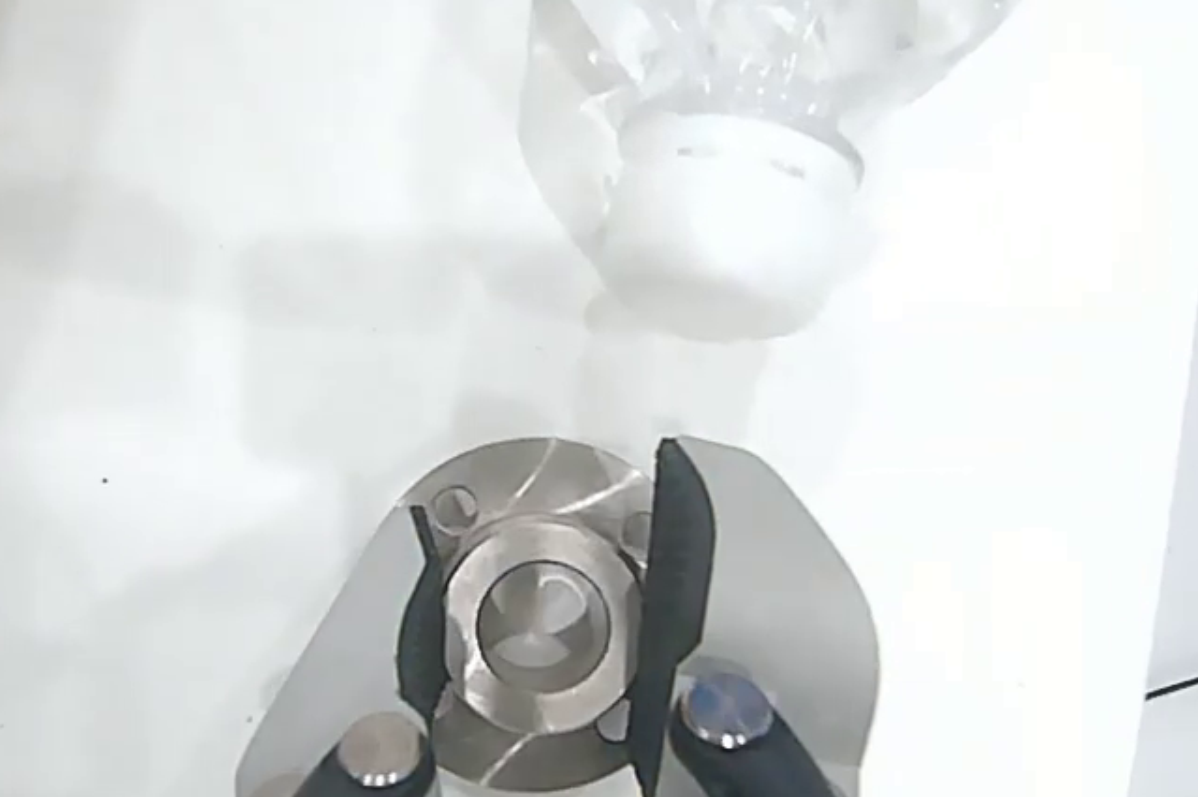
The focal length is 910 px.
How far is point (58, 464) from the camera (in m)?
0.149
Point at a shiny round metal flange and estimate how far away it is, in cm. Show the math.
Pixel: (540, 530)
Opposite edges: (522, 439), (560, 789)
Size in pixels = √((560 − 522)² + (789 − 439)²) = 352 px
Physical size ≈ 4.9 cm
Distance = focal length × physical size ÷ size in pixels = 910 × 4.9 ÷ 352 = 12.7 cm
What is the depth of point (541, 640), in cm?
12.4
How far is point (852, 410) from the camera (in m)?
0.156
